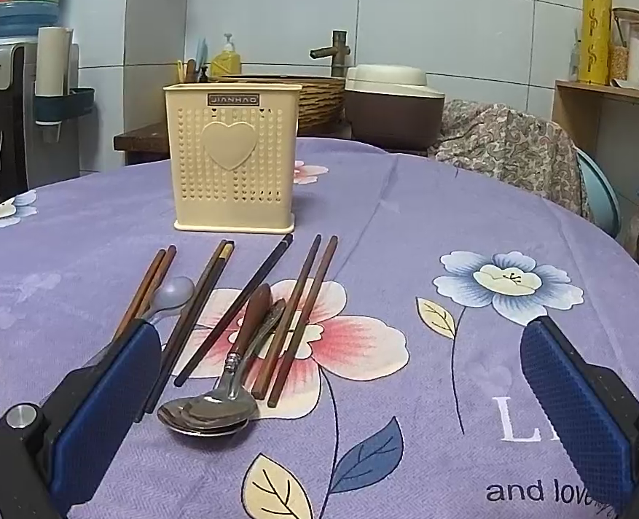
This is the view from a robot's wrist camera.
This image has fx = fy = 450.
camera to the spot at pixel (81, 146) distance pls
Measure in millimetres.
Somewhere near 1133 mm.
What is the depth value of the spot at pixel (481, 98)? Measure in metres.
Approximately 1.335 m.
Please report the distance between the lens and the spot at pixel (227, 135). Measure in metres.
About 0.431 m.
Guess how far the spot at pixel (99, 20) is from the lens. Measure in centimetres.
I'd say 98.0 cm.
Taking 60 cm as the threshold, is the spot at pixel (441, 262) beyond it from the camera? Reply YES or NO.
NO
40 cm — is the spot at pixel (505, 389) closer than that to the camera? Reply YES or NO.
YES
